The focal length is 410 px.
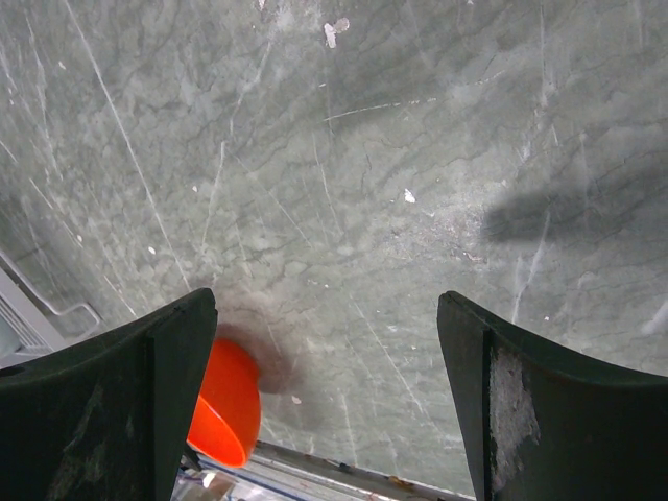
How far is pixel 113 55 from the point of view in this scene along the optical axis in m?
0.212

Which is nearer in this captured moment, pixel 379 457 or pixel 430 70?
pixel 430 70

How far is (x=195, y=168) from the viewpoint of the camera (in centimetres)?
22.8

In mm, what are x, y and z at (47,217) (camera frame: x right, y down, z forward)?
(-278, -28, 383)

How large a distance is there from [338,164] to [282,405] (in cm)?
24.0

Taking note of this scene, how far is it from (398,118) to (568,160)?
0.059 metres

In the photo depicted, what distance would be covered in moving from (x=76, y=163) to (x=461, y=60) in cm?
28.5

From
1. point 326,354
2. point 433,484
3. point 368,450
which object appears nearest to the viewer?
point 326,354

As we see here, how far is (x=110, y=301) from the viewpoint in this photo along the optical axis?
41.9 centimetres

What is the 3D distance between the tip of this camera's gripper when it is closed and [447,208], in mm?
56

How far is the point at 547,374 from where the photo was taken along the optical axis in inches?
2.96

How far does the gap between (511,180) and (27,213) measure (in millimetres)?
456

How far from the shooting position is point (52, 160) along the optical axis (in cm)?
31.3

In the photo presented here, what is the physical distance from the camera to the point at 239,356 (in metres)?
0.303

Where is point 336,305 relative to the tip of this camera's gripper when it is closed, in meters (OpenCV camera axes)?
(0.000, 0.015, 0.080)

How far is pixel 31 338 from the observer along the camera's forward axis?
49.9 cm

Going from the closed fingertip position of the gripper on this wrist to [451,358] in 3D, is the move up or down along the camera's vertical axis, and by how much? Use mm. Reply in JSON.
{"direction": "down", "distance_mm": 20}

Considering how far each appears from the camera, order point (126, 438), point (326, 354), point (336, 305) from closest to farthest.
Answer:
point (126, 438) < point (336, 305) < point (326, 354)

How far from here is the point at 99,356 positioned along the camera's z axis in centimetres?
8.1

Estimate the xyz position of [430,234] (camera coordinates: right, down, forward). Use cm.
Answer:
(3.7, -0.6, 17.2)

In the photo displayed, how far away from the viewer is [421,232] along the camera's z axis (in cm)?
17.3

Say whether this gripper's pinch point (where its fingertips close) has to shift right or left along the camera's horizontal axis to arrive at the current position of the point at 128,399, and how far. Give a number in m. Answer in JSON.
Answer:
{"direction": "left", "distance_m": 0.042}

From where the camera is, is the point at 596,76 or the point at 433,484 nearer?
the point at 596,76

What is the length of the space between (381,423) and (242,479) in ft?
1.153

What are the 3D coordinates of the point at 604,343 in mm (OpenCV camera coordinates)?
(102, 37, 157)

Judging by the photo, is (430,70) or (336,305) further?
(336,305)

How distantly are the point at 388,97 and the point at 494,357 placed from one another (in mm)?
97
